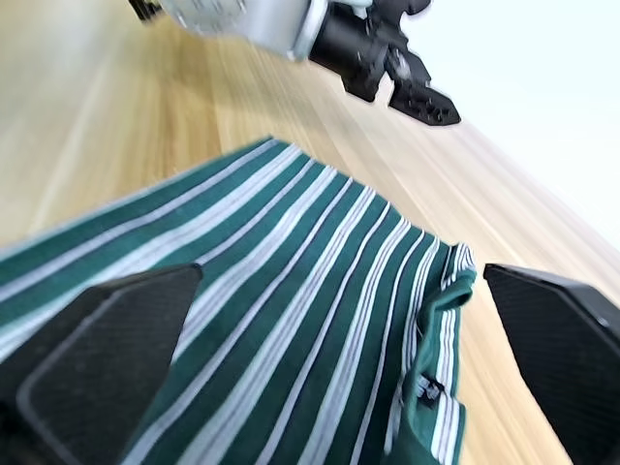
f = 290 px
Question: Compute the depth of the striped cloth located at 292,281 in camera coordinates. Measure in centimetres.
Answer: 18.0 cm

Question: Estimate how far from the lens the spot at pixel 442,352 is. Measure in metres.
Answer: 0.187 m

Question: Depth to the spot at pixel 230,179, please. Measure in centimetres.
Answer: 21.3 cm

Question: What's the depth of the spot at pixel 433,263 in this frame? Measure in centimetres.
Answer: 24.6 cm

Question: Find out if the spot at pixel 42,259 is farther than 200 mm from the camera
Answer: Nope

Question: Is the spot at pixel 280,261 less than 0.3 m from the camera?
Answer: Yep

